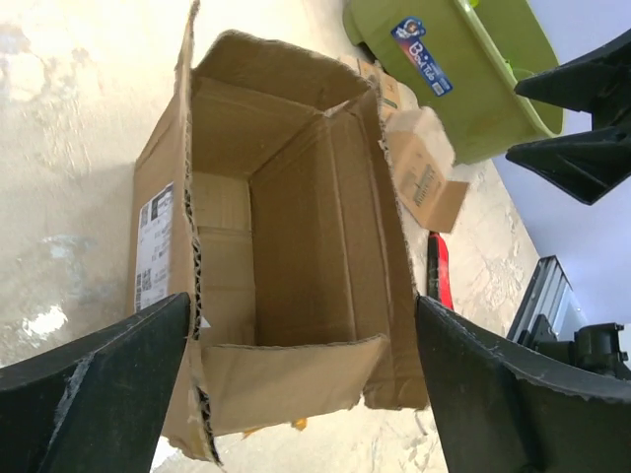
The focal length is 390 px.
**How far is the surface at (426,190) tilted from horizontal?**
26°

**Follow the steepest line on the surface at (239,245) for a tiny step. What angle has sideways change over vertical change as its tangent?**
87°

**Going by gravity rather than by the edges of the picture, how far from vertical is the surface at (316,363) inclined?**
50°

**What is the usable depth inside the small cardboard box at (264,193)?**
16.9 centimeters

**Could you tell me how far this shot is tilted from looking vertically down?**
42°

